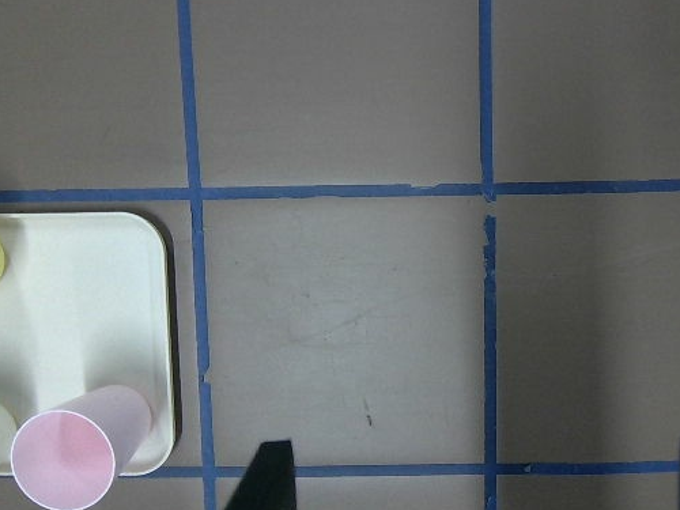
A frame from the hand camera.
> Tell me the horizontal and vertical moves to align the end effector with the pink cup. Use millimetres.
left: 287 / down: 147
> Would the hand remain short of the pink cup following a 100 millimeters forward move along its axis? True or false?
True
